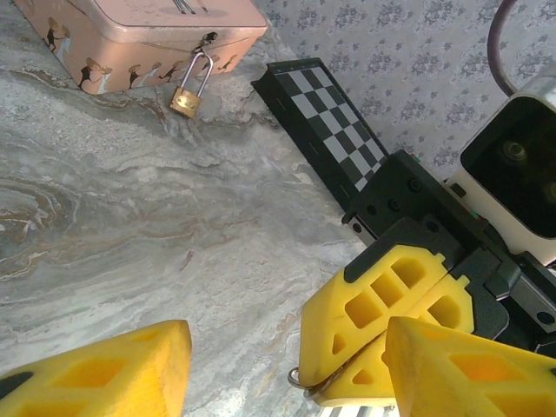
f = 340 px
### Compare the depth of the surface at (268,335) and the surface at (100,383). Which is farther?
surface at (268,335)

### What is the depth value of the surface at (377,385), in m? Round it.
0.11

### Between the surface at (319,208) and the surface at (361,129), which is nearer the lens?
surface at (319,208)

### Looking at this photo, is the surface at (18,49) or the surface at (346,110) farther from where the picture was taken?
surface at (346,110)

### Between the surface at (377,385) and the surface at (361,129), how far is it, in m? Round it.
0.55

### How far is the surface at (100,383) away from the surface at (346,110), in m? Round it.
0.59

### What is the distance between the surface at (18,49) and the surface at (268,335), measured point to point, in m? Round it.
0.35

